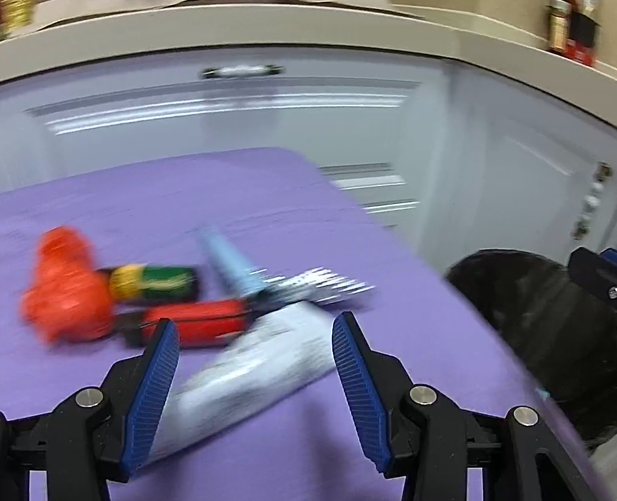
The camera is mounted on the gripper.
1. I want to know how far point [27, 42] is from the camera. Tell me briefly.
It's 32.4 cm away.
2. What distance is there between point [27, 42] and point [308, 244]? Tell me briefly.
About 46.7 cm.
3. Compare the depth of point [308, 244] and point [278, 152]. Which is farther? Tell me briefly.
Point [278, 152] lies farther out.
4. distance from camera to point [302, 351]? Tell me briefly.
Depth: 17.1 cm.
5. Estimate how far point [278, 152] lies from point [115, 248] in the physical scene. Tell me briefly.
They're about 22.9 cm apart.
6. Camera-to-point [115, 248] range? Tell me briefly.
It's about 24.5 cm away.
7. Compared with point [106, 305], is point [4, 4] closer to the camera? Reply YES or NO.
NO
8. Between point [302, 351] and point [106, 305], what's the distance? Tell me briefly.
~10.5 cm
